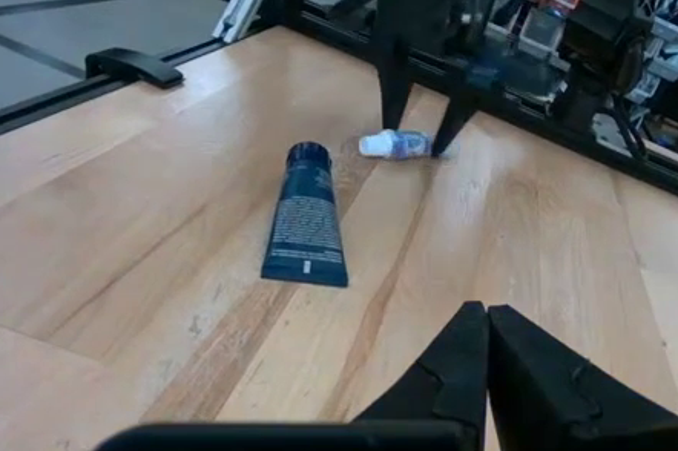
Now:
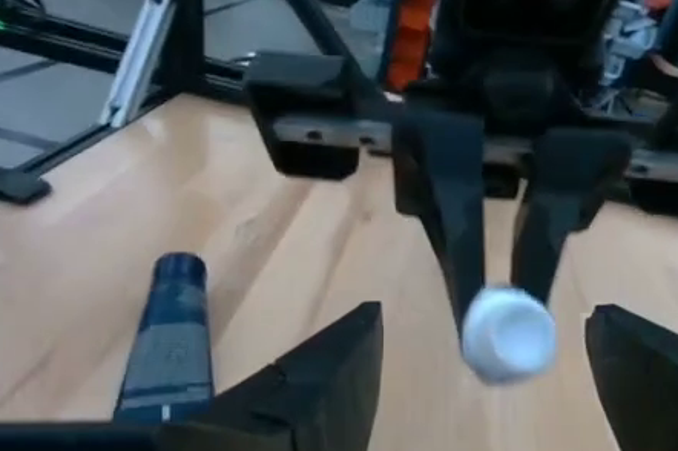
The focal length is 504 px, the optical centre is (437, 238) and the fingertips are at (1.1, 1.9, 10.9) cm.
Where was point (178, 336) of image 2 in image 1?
[316, 208]
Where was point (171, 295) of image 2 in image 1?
[308, 174]
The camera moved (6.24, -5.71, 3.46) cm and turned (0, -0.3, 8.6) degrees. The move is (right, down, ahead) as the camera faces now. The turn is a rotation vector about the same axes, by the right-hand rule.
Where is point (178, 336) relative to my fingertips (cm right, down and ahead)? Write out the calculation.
Same point in image 1: (316, 208)
Lens distortion: small
Corrected for the turn = (316, 208) rotated by (0, 0.3, -8.6) degrees = (316, 226)
Shift in x = 316 − 178 = 138 px
Pixels from centre = 316 − 437 = -121 px
Depth = (focal length × move right − pixels from centre × move ahead) / shift = (504 × 6.24 − (-121) × 3.46) / 138 = (3144.96 − (-418.66)) / 138 = 3563.62 / 138 = 25.8 cm
Right of the camera ≈ -13.4 cm
Down from the camera ≈ 5.1 cm
From the fingertips = (right, down, depth) − fingertips = (-13.4, 5.1, 25.8) − (1.1, 1.9, 10.9) = (-14.5, 3.2, 14.9) cm
Is that point where the fingertips would close? no
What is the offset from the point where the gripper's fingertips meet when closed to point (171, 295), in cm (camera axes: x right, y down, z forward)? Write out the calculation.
Same point in image 1: (308, 174)
Lens distortion: small
Corrected for the turn = (308, 174) rotated by (0, 0.3, -8.6) degrees = (303, 194)
Shift in x = 303 − 171 = 132 px
Pixels from centre = 303 − 437 = -134 px
Depth = (focal length × move right − pixels from centre × move ahead) / shift = (504 × 6.24 − (-134) × 3.46) / 132 = (3144.96 − (-463.64)) / 132 = 3608.6 / 132 = 27.3 cm
Right of the camera ≈ -14.6 cm
Down from the camera ≈ 3.1 cm
From the fingertips = (right, down, depth) − fingertips = (-14.6, 3.1, 27.3) − (1.1, 1.9, 10.9) = (-15.7, 1.2, 16.4) cm
Is that point where the fingertips would close? no
